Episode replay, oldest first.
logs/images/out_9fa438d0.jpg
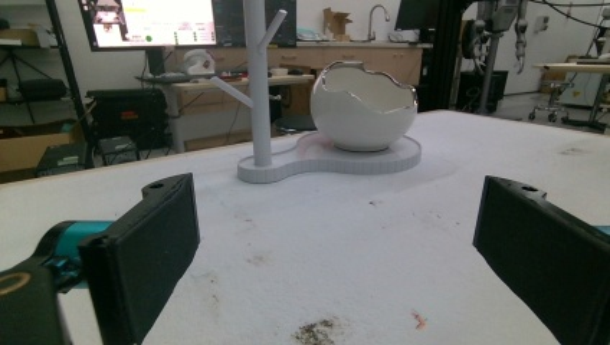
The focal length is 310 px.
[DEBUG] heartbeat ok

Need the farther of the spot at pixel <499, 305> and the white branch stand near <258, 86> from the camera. white branch stand near <258, 86>
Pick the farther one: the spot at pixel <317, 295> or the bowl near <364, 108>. bowl near <364, 108>
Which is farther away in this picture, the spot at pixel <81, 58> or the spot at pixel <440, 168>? spot at pixel <81, 58>
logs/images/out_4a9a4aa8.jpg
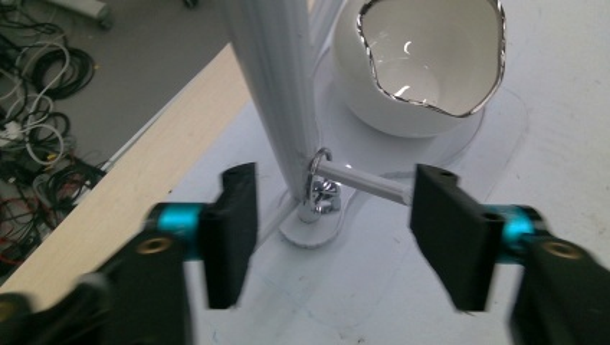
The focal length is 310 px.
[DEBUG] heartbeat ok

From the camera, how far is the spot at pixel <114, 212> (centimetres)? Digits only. 31.0
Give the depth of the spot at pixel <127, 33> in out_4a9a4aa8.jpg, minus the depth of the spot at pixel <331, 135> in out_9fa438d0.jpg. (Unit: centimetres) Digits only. 81.5
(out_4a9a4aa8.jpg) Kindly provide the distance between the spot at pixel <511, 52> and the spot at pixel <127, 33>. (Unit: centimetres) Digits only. 132.6
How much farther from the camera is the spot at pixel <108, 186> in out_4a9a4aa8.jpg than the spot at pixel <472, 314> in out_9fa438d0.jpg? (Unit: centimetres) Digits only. 14.7
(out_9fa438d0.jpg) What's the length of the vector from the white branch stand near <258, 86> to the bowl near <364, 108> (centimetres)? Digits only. 11.9
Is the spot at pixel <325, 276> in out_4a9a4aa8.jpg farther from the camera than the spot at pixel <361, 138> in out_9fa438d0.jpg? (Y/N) N
